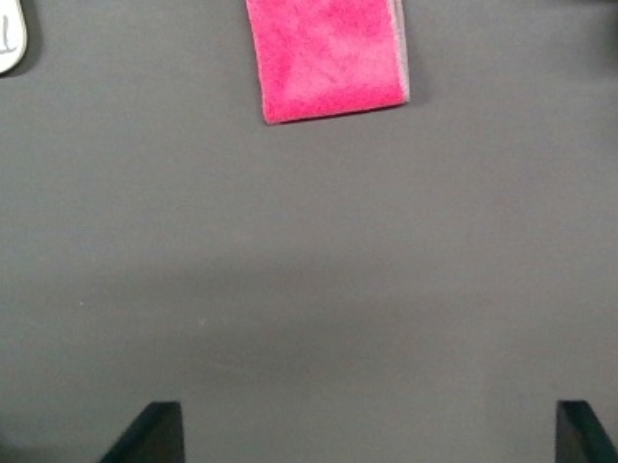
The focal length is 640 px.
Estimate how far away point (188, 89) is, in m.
0.538
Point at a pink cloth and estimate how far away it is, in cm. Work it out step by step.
Position in the image: (326, 25)
Edges: (255, 49), (403, 28)
Apparent size = √((403 - 255)² + (49 - 28)²) = 149 px
Real size ≈ 12.1 cm
Distance = focal length × real size / apparent size = 640 × 12.1 / 149 = 52.0 cm
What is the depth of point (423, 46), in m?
0.529
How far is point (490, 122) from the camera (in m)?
0.540
